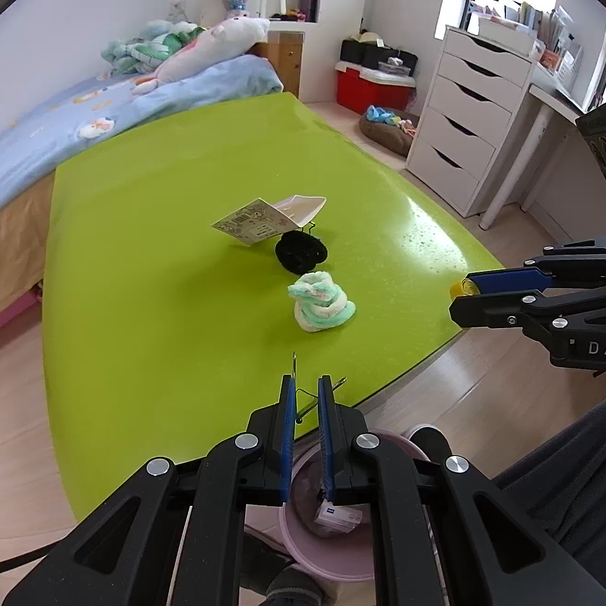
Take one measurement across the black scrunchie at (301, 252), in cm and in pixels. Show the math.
True size ~ 3.5 cm
Edges: (281, 265), (316, 237)
Size in the image = sqrt((316 - 281)**2 + (265 - 237)**2) = 45 px
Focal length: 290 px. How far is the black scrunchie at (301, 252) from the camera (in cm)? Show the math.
Distance from the camera = focal length * true size / size in the image = 290 * 3.5 / 45 = 22.6 cm
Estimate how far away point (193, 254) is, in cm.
23.0
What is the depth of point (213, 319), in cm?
20.0
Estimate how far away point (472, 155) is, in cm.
75.9
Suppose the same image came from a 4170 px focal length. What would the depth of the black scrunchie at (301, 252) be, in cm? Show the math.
Distance from the camera = focal length * true size / size in the image = 4170 * 3.5 / 45 = 324.3 cm
